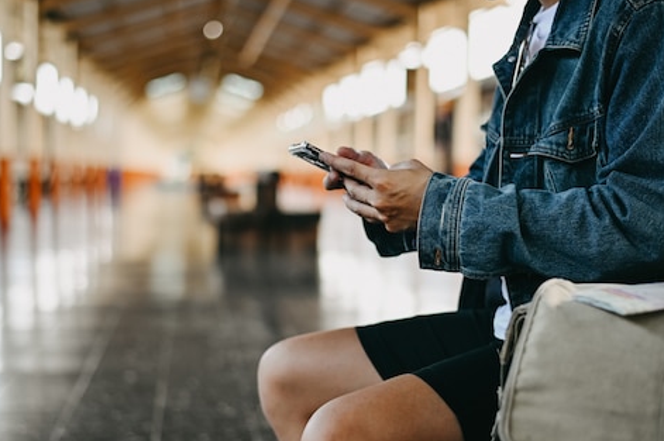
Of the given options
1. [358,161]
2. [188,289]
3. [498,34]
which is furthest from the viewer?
[498,34]

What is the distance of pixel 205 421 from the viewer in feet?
9.96

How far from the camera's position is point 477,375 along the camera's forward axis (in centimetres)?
126

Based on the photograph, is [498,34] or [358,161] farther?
[498,34]

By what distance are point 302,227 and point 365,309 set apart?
4577mm

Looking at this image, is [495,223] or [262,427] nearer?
[495,223]

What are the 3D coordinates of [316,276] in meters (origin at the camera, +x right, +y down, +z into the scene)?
(-0.13, 0.47, 7.45)

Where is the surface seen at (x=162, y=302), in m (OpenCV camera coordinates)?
(-1.12, 0.54, 5.91)

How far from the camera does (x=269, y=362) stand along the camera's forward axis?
61.9 inches

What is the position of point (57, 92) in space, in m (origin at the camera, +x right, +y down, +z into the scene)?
(-6.39, -2.98, 20.82)

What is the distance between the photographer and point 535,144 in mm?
1326

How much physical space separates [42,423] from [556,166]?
7.32ft

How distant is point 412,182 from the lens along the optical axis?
1.26 meters

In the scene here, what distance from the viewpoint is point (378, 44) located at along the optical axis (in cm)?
2327

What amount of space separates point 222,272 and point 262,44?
24.1 meters

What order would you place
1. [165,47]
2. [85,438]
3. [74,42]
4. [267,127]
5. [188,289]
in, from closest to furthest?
[85,438] < [188,289] < [74,42] < [165,47] < [267,127]

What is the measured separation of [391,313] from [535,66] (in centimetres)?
407

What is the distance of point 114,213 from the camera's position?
18620 millimetres

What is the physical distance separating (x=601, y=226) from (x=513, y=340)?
0.19 meters

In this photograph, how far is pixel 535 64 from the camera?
1331 millimetres

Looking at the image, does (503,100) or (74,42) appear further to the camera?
(74,42)

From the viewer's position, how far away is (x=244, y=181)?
5387 centimetres

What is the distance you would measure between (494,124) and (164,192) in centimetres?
3822
